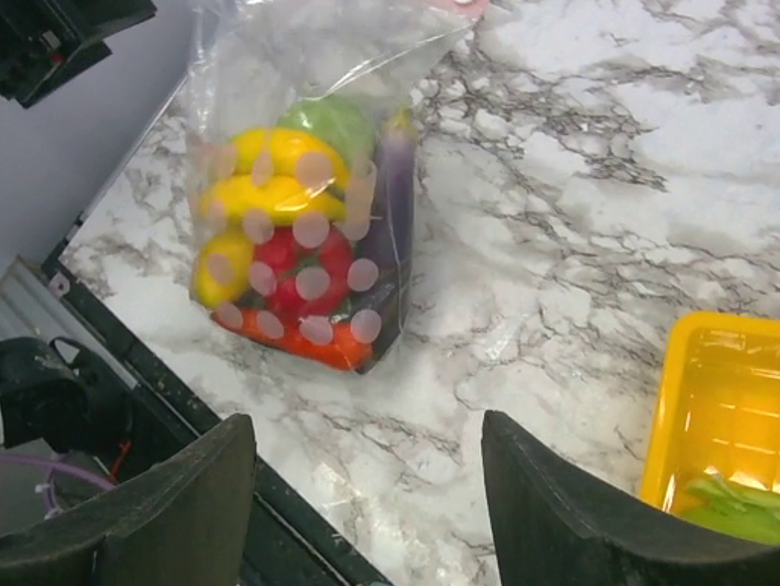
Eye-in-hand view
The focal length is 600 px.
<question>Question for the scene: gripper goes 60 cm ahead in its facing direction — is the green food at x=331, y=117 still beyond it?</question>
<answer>No.</answer>
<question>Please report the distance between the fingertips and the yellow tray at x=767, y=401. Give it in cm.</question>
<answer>36.2 cm.</answer>
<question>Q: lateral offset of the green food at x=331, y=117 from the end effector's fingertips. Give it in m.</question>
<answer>0.032 m left.</answer>
